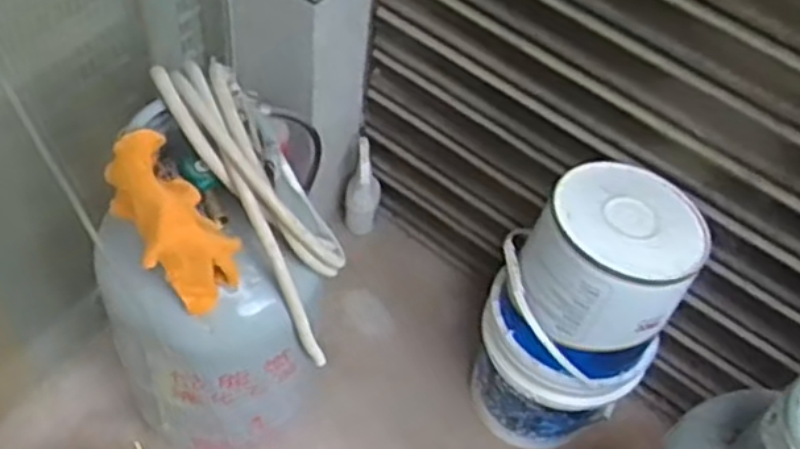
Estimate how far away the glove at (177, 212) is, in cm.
107.3
